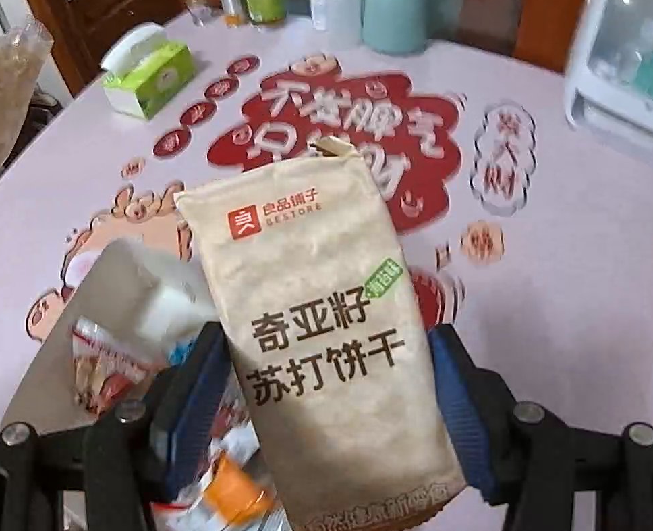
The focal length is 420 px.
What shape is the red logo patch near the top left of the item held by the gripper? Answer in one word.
Square

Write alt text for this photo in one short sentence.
A robot gripper holds a beige packet of crackers over a pink table with a box of wrapped snacks.

how far between the cracker packet at (328, 339) and the point at (374, 514)
Give it in inches.
2.1 inches.

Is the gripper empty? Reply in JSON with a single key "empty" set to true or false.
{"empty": false}

